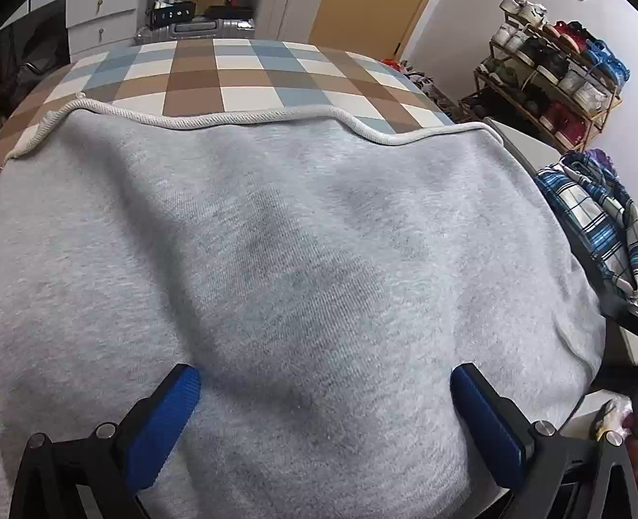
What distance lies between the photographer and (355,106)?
284mm

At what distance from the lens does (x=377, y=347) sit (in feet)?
0.281

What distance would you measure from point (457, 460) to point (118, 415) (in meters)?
0.124

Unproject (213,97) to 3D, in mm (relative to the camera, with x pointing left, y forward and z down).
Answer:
(94, 226, -147)

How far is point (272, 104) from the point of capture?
0.789 feet

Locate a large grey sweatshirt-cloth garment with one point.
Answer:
(305,255)

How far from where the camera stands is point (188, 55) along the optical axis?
0.903 ft

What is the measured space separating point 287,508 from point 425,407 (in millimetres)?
54

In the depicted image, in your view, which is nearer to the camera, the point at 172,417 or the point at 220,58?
the point at 172,417

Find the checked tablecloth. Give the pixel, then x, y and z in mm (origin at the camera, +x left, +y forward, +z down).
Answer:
(239,73), at (86, 266, -202)

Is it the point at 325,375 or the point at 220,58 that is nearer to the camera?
the point at 325,375

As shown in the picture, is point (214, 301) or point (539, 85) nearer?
point (214, 301)

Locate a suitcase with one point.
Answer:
(210, 30)

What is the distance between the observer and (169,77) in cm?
23.8

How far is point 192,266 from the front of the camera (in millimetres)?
110

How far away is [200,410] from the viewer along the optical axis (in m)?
0.090

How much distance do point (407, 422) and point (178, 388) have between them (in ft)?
0.241

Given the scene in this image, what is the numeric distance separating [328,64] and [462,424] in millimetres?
422

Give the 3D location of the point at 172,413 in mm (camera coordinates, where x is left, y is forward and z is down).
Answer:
(47, 75, 47)

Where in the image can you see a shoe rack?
[558, 59]

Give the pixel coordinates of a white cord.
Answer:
[248,119]

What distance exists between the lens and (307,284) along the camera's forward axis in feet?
0.320
